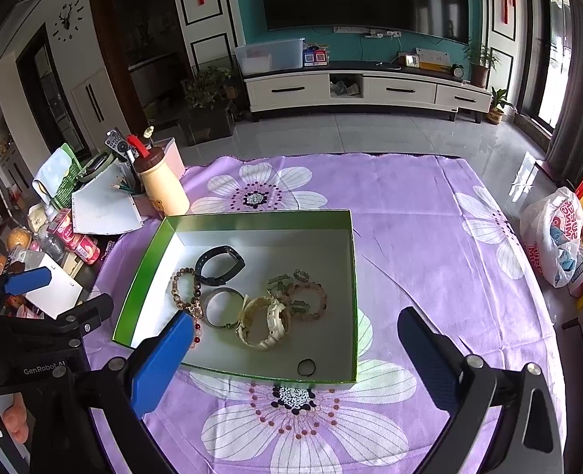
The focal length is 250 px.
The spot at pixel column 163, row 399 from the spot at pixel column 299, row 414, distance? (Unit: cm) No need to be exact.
17
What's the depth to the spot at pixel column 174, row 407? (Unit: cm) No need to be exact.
23
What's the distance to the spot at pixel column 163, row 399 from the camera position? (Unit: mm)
232
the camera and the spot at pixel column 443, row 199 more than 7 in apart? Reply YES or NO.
YES
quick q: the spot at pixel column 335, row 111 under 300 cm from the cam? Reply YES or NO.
YES
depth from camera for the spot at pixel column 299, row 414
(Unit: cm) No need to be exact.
22
